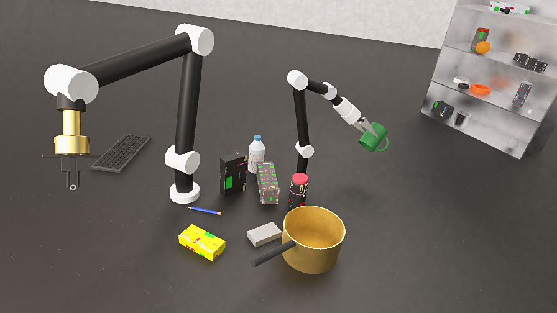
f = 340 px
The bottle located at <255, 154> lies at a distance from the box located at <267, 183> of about 0.2 metres.
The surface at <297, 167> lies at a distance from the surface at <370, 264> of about 0.5 metres.
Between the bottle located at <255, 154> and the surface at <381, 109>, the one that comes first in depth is the bottle located at <255, 154>.
